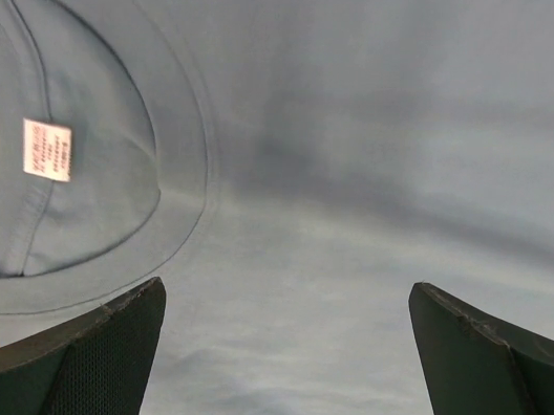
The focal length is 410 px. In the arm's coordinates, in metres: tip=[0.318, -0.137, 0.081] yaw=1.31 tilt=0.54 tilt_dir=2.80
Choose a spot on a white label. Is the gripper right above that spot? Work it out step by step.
White label: pixel (45, 139)
Spot straight below the gripper: (285, 232)
Offset right in the picture ≈ -0.112 m
Offset up in the picture ≈ 0.048 m
Picture right, in the arm's axes = (cos(yaw), sin(yaw)) = (cos(1.31), sin(1.31)) = (0.258, 0.966)
Picture up, in the arm's axes = (-sin(yaw), cos(yaw)) = (-0.966, 0.258)
Move = offset right × picture right + offset up × picture up = -0.112 × (0.258, 0.966) + 0.048 × (-0.966, 0.258) = (-0.075, -0.096) m
Target = tip + move = (0.318, -0.137) + (-0.075, -0.096) = (0.243, -0.233) m
Distance to move = √((-0.075)² + (-0.096)²) = 0.122 m
Lined up (within 0.02 m)? 0.122 ≥ 0.02, so no
